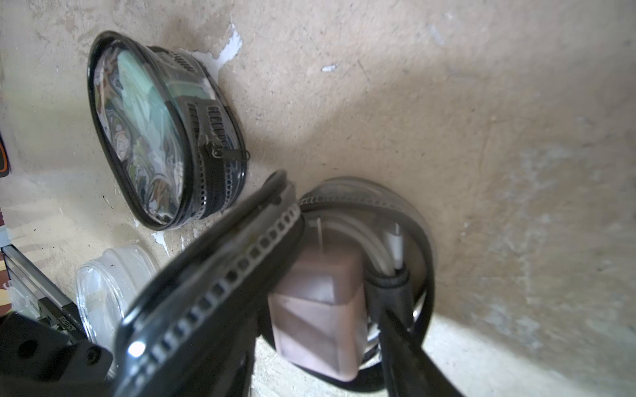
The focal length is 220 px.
If you covered the right half of this photo with your hand, would most of the mint plug @ (137, 83) still be visible? Answer: yes
If the picture were reflected across its vertical centre line, is the mint plug @ (137, 83) then to the left or right of the black-rimmed pouch @ (428, 275)? Answer: right
For a grab at the centre of this view, which way would the grab be too far relative to the black-rimmed pouch @ (428, 275), left or right? Answer: left
In image coordinates where y increases downward, which object has the smaller y value: the zipped pouch @ (144, 137) or the black-rimmed pouch @ (428, 275)? Answer: the zipped pouch
For someone facing the lens head-on, which arm, left or right, could reach the zipped pouch @ (144, 137) without crossing their body? Answer: right
